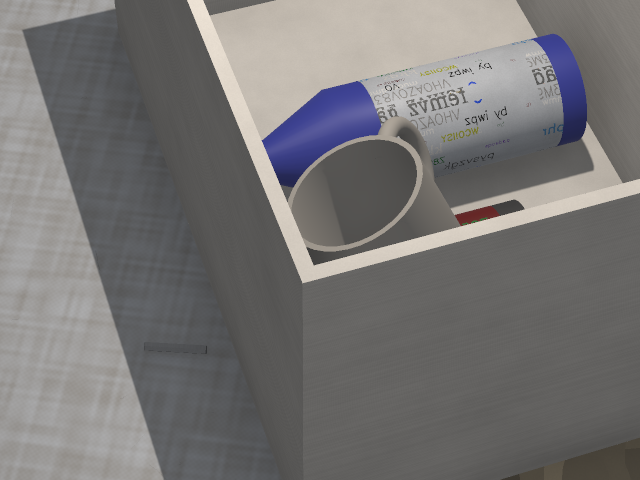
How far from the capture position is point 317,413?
0.732 meters

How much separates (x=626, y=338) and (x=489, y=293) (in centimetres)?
10.4

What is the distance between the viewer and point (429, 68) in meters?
0.935

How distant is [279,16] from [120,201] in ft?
0.582

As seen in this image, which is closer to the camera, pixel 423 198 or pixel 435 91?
pixel 423 198

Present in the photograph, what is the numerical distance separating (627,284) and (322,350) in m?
0.147

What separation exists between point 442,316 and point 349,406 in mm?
67

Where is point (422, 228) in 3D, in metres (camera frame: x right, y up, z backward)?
(0.049, 0.006, -0.777)

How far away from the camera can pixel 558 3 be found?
0.990 meters

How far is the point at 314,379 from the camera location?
2.326 ft

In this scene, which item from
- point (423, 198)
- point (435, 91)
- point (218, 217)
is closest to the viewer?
point (423, 198)

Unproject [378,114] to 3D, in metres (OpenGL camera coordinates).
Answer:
(0.033, 0.071, -0.911)

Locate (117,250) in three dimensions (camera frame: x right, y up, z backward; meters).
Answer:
(-0.117, -0.006, -0.935)

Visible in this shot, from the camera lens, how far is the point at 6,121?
99.6 cm

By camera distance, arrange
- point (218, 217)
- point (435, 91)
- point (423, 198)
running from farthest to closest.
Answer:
point (435, 91)
point (218, 217)
point (423, 198)

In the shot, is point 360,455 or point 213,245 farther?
point 213,245

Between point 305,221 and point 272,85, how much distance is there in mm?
216

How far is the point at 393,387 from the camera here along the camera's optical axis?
2.417 ft

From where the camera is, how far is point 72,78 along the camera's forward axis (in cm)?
101.8

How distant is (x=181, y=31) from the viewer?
0.788 meters

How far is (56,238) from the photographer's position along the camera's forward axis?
94.0cm

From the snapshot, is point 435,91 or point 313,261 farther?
point 435,91

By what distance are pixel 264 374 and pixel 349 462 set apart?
66 millimetres
